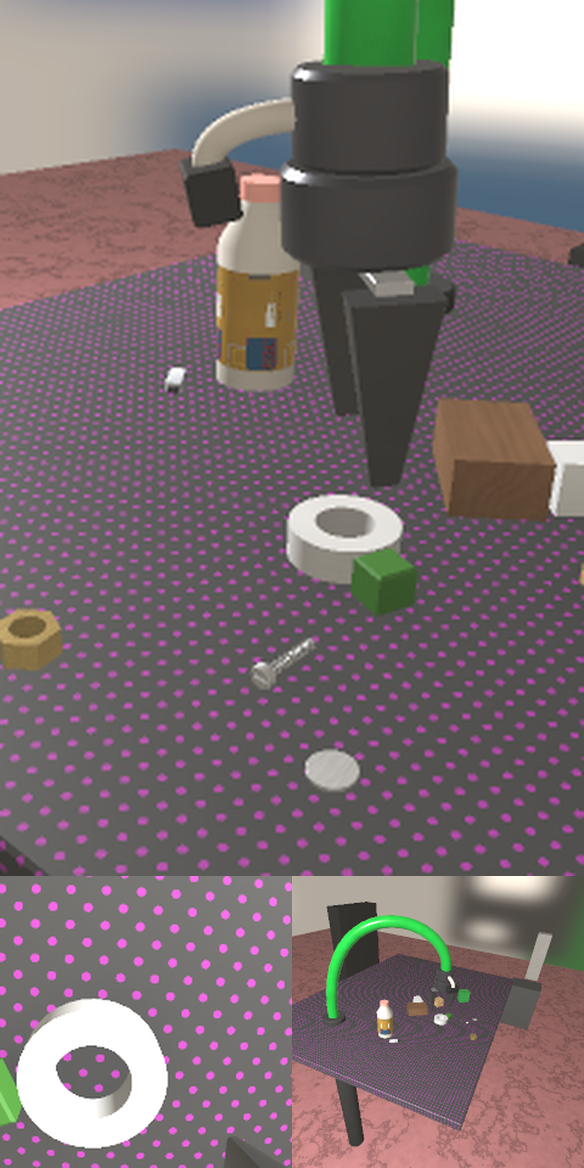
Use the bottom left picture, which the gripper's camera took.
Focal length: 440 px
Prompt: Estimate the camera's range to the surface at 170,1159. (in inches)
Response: The surface at 170,1159 sits about 8.1in away.

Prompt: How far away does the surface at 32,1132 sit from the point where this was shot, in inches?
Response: It's about 7.6in away.

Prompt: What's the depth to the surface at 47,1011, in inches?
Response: Somewhere near 7.1in.

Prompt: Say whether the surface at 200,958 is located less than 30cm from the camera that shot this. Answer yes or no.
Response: yes

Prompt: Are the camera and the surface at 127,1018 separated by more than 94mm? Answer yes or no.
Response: yes

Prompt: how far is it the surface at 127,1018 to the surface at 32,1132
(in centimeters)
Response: 7.6cm or so.

